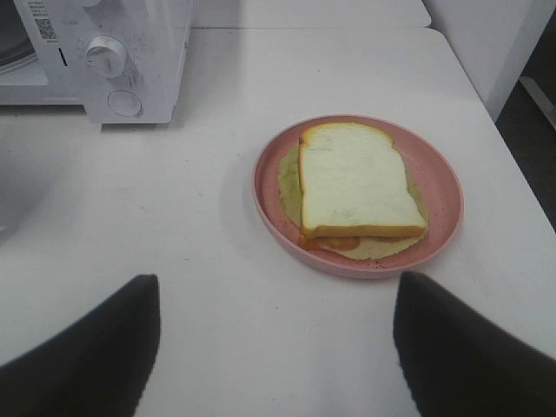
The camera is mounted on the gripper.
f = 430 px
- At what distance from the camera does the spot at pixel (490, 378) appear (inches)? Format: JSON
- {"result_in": 2.9}
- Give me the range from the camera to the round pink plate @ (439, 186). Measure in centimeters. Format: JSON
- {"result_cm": 45.5}
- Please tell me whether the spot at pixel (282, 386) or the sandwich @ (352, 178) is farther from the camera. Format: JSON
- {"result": "sandwich @ (352, 178)"}
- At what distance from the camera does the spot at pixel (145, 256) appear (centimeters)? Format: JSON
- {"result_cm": 41.1}
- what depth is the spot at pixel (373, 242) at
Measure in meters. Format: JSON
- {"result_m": 0.398}
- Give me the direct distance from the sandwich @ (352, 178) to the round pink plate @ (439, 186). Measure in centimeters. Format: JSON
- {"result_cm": 10.7}
